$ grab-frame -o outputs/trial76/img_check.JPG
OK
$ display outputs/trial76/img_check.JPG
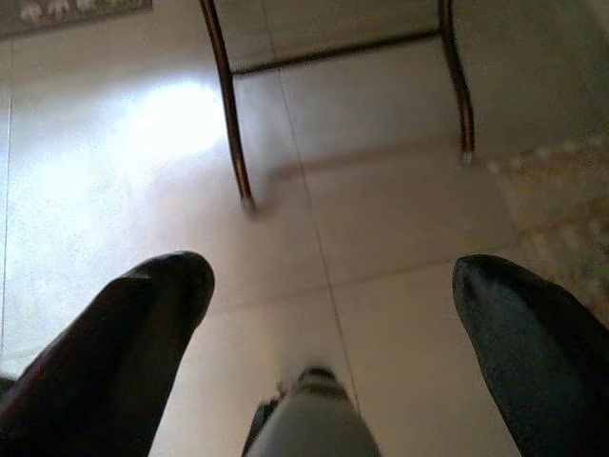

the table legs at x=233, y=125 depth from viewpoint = 65.1 centimeters
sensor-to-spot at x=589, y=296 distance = 65.0 centimeters
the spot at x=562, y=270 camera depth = 66.1 centimeters
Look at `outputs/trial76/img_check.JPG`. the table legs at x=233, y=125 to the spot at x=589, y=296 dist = 67.6 centimeters
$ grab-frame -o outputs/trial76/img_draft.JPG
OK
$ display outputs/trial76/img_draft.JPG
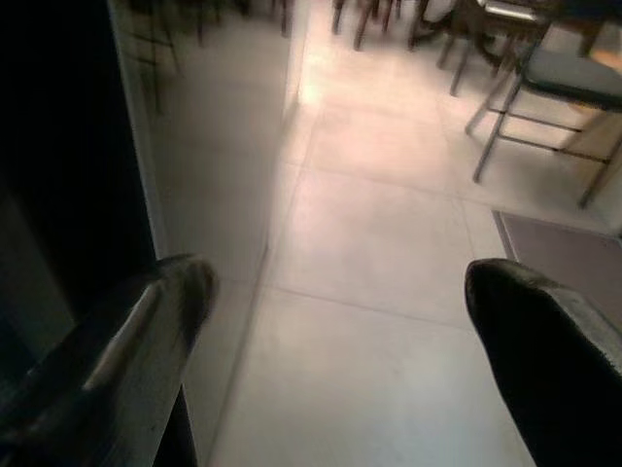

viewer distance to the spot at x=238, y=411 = 79.5 centimeters
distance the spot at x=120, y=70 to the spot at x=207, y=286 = 9.7 centimeters
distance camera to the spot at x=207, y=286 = 10.2 centimeters
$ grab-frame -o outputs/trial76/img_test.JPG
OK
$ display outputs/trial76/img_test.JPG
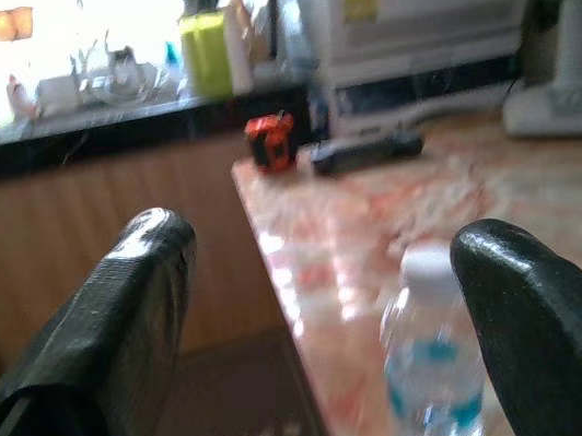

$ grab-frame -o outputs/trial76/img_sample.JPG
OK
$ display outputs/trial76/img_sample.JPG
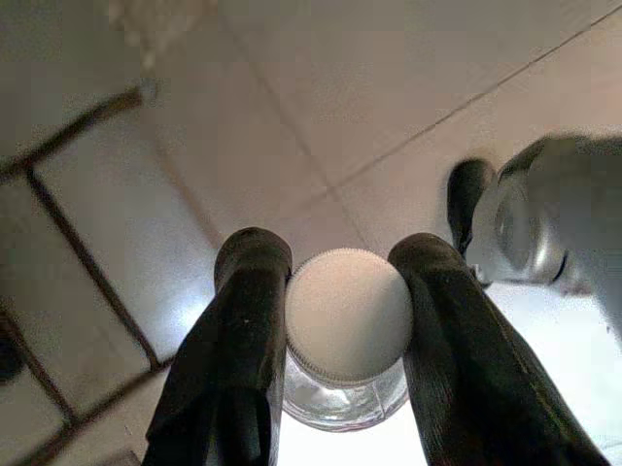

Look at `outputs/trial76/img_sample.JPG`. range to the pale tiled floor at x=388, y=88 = 58.7 centimeters
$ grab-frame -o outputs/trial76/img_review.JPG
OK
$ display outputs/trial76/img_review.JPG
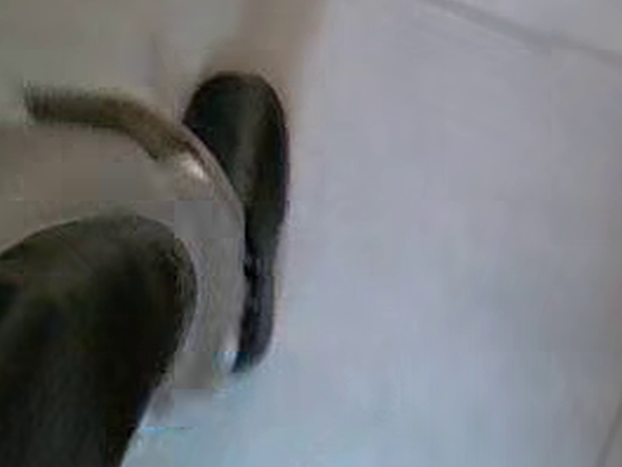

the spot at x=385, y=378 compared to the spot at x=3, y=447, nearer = the spot at x=3, y=447
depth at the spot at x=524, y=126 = 60.5 centimeters
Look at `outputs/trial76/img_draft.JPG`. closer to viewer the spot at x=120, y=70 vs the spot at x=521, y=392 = the spot at x=521, y=392
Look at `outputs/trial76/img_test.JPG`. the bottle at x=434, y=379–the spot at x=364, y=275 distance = 23.1 centimeters
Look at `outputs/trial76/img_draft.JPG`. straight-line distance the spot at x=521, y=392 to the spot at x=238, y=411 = 81.0 centimeters
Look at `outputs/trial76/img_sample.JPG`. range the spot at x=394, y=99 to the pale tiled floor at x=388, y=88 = 1.9 centimeters
